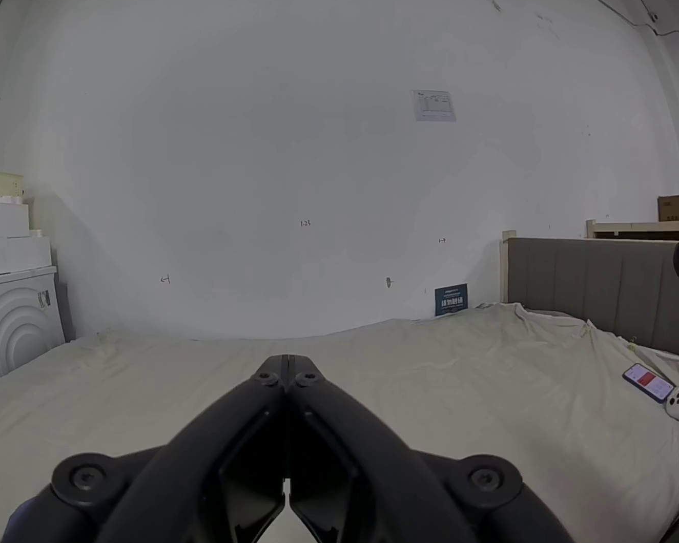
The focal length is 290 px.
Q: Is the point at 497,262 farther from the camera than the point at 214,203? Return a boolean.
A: true
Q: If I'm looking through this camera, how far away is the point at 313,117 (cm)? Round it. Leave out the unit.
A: 113
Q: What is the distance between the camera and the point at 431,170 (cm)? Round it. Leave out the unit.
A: 124
